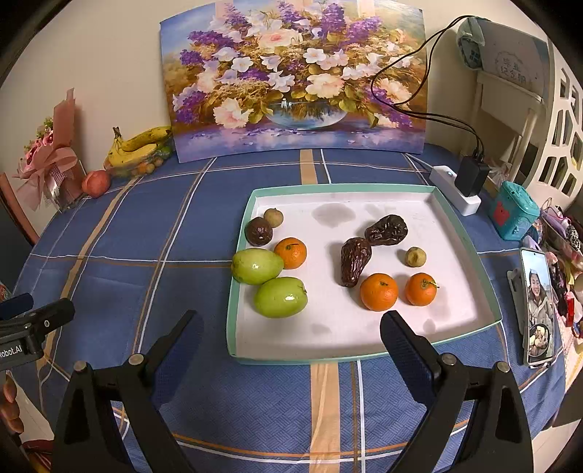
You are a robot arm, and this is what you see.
How much distance lies between the dark wrinkled fruit at (357, 251) and the tray at (335, 327), point to point (centimetres)? Reply in plain English. -> Between the dark wrinkled fruit at (357, 251) and the tray at (335, 327), the distance is 8.2 cm.
What would the dark wrinkled fruit at (357, 251) measure tip to tip (centimetres)? Reply in plain English. -> Measured end to end, the dark wrinkled fruit at (357, 251) is approximately 5.0 cm.
What's the range from the camera to the tray at (335, 327) (centimetres)? Reply in plain English. -> The tray at (335, 327) appears at a camera distance of 20.8 cm.
